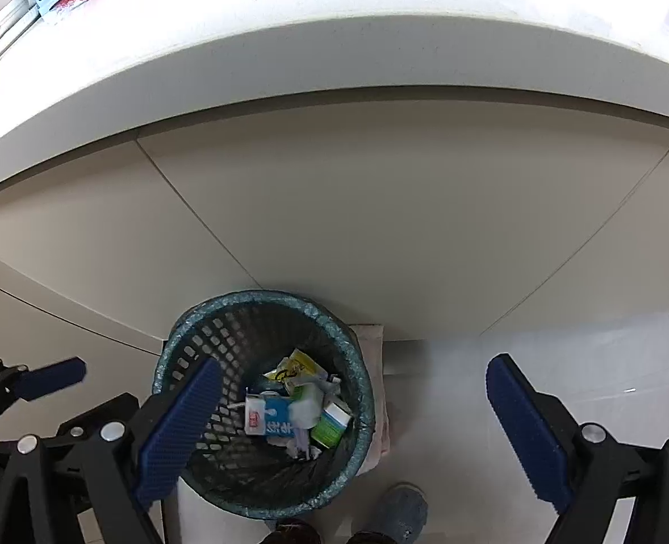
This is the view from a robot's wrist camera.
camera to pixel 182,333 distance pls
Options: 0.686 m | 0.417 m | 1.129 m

0.417 m

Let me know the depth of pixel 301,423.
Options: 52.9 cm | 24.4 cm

52.9 cm

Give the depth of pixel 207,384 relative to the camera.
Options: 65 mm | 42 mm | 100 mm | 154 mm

100 mm

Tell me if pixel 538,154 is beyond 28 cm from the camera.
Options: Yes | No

No

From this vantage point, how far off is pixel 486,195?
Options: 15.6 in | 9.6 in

9.6 in

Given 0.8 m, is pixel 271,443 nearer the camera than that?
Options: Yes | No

Yes

